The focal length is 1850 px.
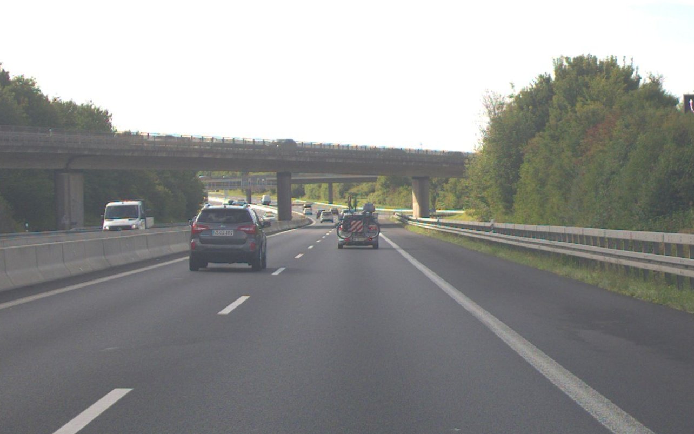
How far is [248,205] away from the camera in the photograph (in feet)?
152

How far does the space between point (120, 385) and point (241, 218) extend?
2994cm

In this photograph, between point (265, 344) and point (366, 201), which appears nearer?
point (265, 344)

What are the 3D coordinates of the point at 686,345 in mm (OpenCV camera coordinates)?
(3948, 1479, 21435)

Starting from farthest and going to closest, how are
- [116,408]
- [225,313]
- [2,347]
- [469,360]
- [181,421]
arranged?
1. [225,313]
2. [2,347]
3. [469,360]
4. [116,408]
5. [181,421]

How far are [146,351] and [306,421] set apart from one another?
6.76 m

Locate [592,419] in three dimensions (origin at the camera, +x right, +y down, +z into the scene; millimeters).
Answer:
(1828, 1501, 13749)

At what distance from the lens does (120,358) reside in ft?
62.2

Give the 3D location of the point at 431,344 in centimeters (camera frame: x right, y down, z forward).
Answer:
(97, 145, 2130)

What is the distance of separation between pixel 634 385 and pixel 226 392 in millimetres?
3724

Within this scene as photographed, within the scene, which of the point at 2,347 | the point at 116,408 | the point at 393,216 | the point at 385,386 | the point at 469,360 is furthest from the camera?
the point at 393,216

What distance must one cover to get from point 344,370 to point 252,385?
186 cm

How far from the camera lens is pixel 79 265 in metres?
42.1

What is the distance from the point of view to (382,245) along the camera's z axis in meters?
78.2

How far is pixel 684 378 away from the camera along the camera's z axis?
1720 centimetres

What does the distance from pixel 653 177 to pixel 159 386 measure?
46.3 metres

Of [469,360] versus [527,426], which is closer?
[527,426]

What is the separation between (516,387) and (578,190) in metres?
64.0

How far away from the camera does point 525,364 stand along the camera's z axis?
18.8 meters

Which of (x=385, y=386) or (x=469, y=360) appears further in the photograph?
(x=469, y=360)

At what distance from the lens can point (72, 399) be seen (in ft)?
49.2

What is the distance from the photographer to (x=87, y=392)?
605 inches

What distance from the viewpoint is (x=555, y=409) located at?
14490mm
